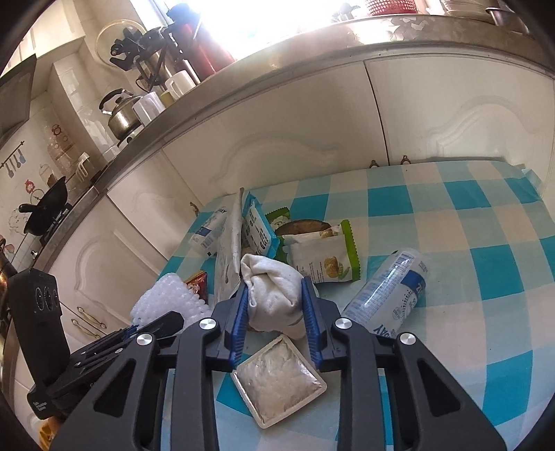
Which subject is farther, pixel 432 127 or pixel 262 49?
pixel 432 127

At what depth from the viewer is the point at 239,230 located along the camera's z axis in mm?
200

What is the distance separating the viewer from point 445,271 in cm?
14.6

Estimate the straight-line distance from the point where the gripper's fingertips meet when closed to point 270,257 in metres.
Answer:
0.065

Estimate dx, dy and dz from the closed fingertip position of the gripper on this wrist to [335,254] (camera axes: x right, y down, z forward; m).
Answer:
(0.048, -0.015, 0.052)

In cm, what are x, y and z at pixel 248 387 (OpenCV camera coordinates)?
(-2.5, 12.8, 13.8)

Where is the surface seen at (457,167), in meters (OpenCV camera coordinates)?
(0.258, -0.091, 0.218)

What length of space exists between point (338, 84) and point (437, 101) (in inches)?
5.61

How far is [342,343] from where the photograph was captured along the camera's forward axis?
2.67 inches

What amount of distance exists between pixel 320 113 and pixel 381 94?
0.303ft

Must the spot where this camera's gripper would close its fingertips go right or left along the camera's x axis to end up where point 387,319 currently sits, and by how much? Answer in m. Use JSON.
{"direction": "right", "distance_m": 0.068}

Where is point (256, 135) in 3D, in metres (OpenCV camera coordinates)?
(-0.035, -0.150, 0.317)

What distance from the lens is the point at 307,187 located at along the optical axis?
1.066 ft

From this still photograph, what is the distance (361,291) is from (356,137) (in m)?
0.230

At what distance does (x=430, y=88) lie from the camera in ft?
0.593

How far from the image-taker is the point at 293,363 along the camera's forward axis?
0.143m

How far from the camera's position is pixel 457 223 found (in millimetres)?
168

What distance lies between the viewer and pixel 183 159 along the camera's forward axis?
0.387 m

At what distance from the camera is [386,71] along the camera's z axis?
0.622ft

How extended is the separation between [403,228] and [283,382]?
0.186m

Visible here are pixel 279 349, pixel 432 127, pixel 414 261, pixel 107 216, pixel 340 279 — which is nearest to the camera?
pixel 414 261

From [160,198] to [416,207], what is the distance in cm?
56.1

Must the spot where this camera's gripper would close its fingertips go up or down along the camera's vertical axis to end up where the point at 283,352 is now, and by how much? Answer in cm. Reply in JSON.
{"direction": "down", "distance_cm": 6.3}

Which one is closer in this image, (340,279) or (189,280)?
(340,279)

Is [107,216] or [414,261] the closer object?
[414,261]

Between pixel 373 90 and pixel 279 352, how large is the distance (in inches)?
12.33

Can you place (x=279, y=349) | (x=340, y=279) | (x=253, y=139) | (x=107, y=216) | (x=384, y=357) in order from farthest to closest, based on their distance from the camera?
(x=107, y=216) > (x=253, y=139) > (x=340, y=279) > (x=279, y=349) > (x=384, y=357)
